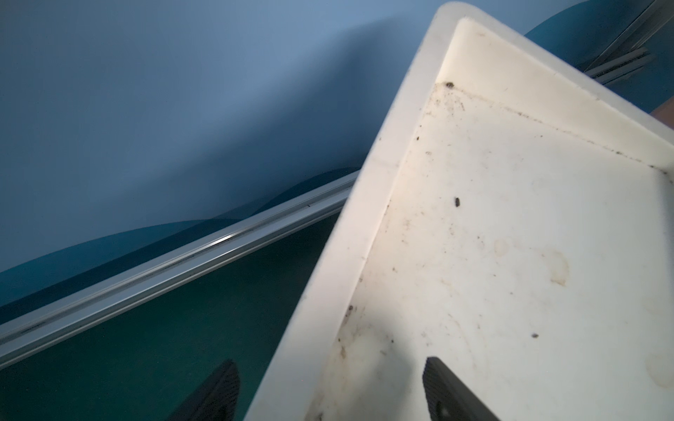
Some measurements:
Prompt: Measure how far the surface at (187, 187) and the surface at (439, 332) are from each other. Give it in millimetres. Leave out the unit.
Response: 268

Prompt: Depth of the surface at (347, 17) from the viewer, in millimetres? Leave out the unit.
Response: 194

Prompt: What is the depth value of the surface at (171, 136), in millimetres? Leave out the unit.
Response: 203

